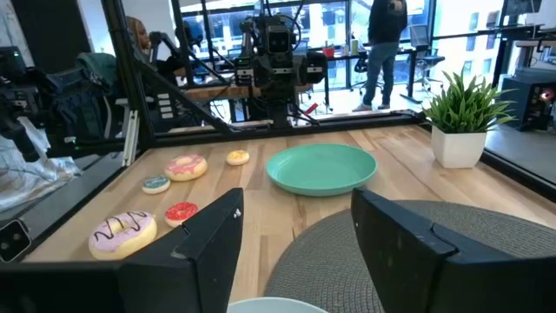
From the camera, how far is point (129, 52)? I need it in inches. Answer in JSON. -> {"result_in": 26.2}
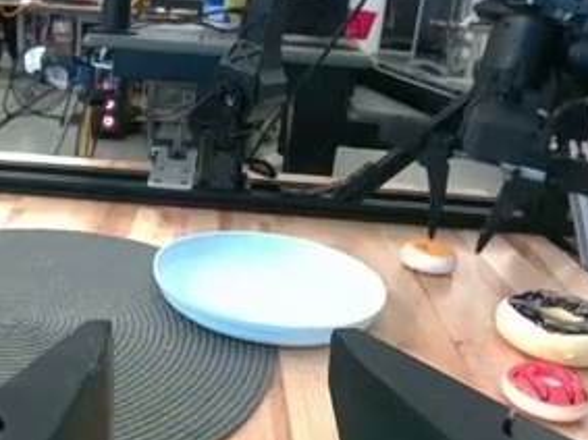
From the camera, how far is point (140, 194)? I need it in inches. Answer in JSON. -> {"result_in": 27.9}
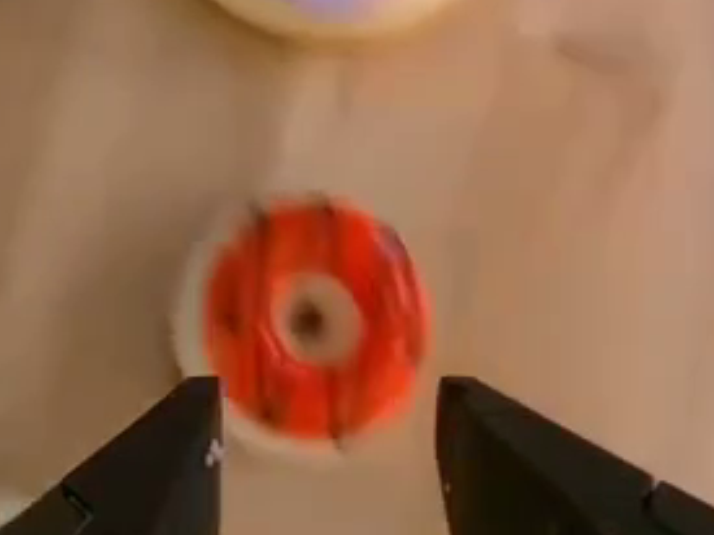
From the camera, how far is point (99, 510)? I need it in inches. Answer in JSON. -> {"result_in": 2.7}
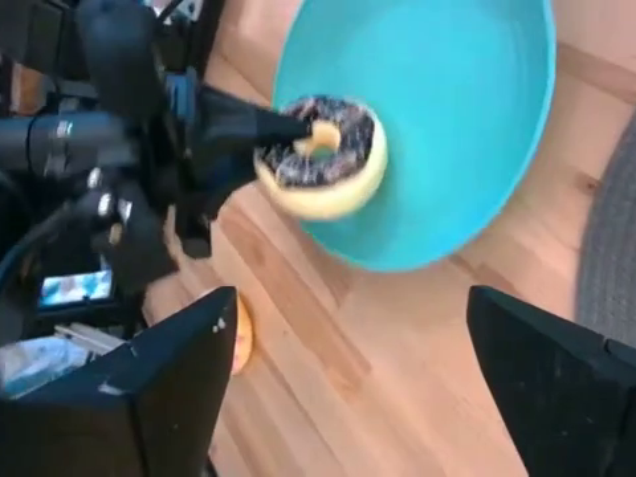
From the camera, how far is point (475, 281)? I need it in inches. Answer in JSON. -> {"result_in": 9.4}
